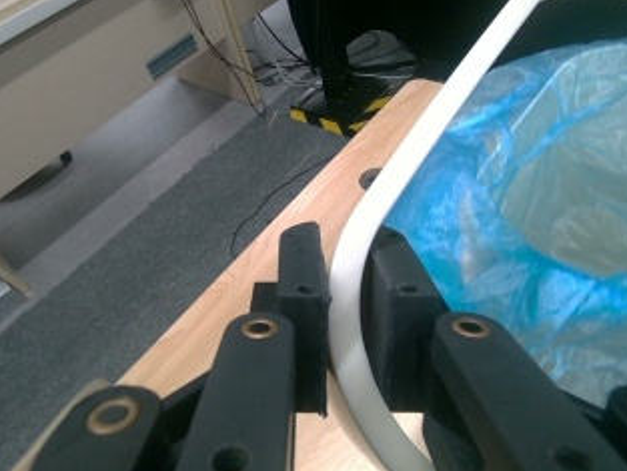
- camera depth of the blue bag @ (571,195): 23.6 centimetres
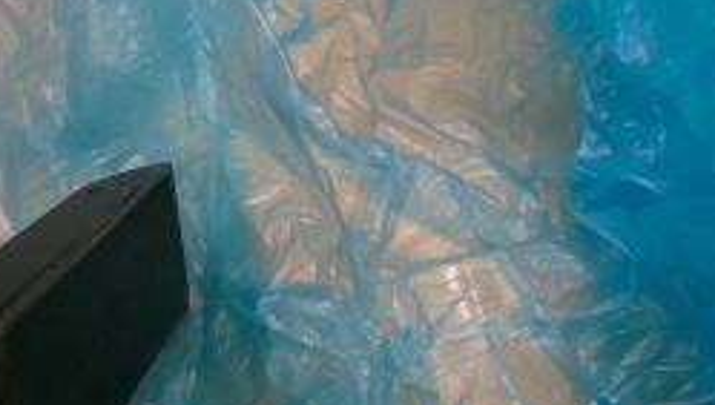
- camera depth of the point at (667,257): 7.4 centimetres
